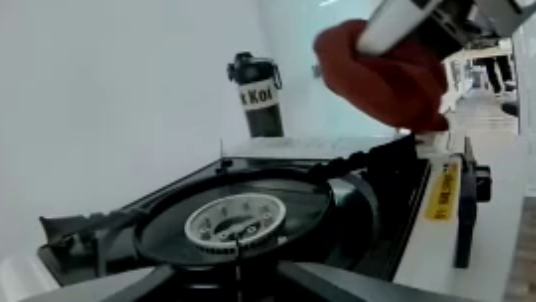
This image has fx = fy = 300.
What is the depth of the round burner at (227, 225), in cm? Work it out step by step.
Actual size ≈ 5.5 cm
Edge pixels: (196, 243), (276, 198)
Size in the image = √((276 - 196)² + (243 - 198)²) = 92 px
Depth = focal length · actual size / size in the image = 300 · 5.5 / 92 = 17.9 cm
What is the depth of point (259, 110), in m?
0.595
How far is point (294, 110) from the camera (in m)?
1.516
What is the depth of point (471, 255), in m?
0.166
